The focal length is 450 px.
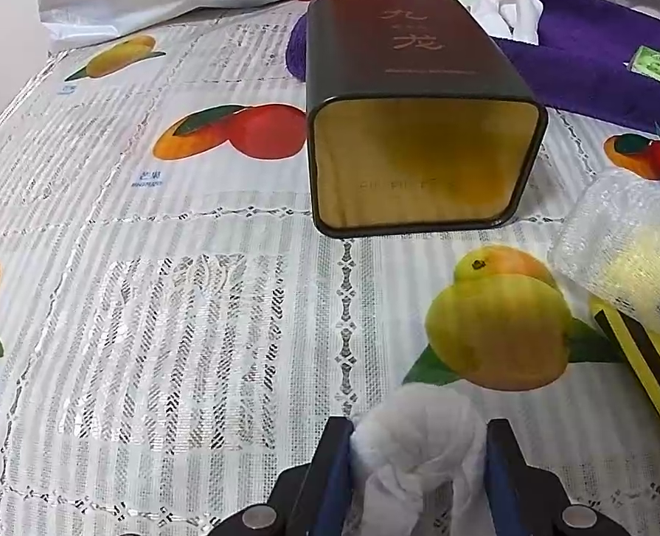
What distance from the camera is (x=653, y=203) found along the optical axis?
146 mm

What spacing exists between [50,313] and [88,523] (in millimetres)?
87

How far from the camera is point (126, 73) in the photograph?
11.50 inches

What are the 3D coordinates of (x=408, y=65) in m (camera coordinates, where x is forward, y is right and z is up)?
(0.141, 0.024, 0.069)

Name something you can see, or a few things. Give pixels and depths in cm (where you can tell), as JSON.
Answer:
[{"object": "fruit-print tablecloth", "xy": [130, 321], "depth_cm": 15.6}, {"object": "crumpled white tissue", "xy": [417, 454], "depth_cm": 10.3}, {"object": "dark tin box", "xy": [417, 130], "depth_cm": 14.0}, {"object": "purple towel", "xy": [587, 49]}]

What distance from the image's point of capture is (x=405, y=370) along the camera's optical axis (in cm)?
13.8

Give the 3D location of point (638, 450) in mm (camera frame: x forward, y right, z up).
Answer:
(112, 98, -58)

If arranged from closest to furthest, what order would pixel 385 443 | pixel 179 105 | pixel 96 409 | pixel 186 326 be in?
pixel 385 443
pixel 96 409
pixel 186 326
pixel 179 105

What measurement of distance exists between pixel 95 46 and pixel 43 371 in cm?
33.2

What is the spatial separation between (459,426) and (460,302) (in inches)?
2.29

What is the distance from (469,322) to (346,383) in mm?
48

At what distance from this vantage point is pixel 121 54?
0.318 meters

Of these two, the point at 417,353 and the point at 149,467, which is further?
the point at 417,353

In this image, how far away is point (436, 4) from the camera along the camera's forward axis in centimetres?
18.8

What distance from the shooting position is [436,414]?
10.8 cm

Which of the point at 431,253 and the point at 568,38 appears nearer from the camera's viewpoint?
the point at 431,253

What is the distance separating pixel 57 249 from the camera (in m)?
0.183

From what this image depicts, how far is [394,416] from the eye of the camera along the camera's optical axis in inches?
4.31
